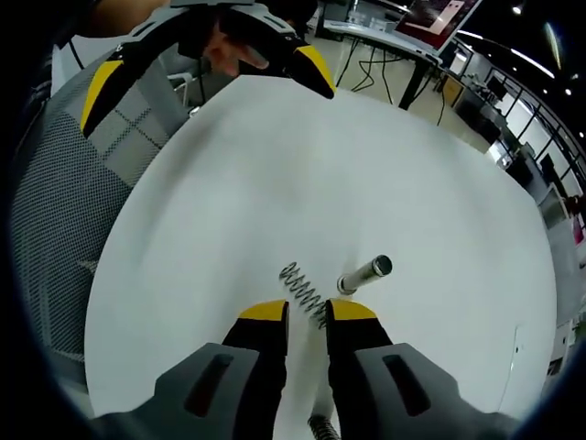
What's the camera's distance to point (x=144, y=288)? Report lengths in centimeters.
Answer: Around 11.5cm.
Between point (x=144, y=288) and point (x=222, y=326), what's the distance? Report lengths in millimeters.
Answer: approx 78mm
